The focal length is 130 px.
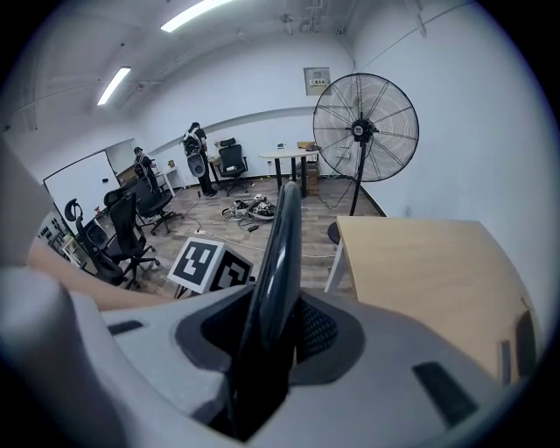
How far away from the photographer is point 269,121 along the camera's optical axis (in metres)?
2.387

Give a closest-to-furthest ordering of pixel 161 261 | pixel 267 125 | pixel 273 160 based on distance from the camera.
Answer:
pixel 161 261, pixel 267 125, pixel 273 160

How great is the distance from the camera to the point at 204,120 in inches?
94.11

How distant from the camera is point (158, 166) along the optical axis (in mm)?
3336

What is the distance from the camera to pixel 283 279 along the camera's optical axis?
0.073 meters

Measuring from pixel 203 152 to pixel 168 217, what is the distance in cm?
151.0

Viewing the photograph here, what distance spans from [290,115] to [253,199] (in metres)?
1.916

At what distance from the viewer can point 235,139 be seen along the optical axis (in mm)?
2719

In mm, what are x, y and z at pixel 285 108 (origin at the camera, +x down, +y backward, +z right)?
(-2269, -2098, 271)

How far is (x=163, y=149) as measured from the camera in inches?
116.94

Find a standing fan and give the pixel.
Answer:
(367,131)

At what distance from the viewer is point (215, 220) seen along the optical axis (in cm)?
200.7

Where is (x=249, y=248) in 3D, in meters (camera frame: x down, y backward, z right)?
(0.277, -1.452, -0.248)

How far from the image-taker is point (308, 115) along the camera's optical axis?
7.140 feet

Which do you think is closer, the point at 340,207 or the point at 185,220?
the point at 340,207

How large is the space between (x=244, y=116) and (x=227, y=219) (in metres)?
2.296

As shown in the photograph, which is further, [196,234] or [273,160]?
[273,160]

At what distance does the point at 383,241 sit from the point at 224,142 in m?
3.352
